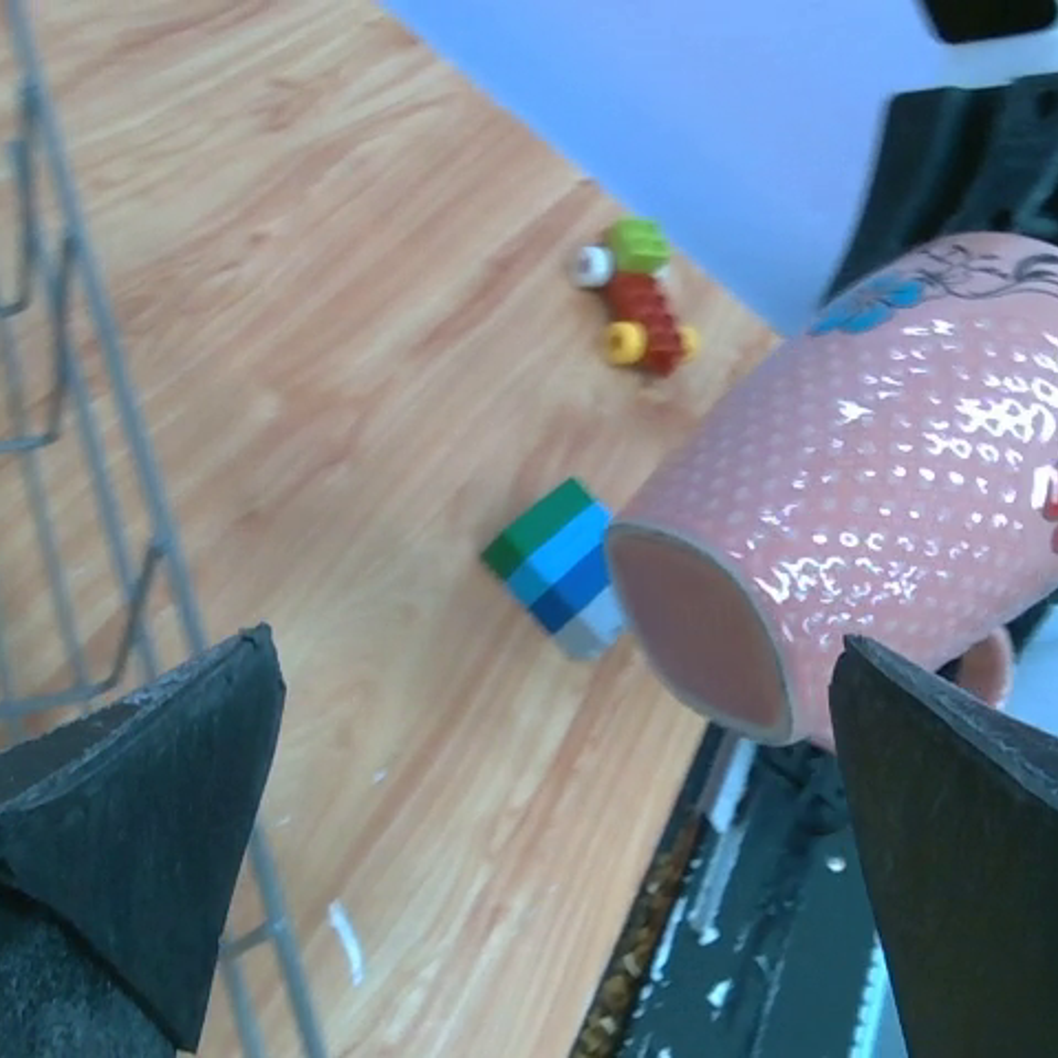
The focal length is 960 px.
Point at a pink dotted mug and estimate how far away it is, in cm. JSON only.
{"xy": [940, 450], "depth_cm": 17.6}
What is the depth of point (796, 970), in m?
0.486
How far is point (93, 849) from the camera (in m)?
0.089
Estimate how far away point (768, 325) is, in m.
0.748
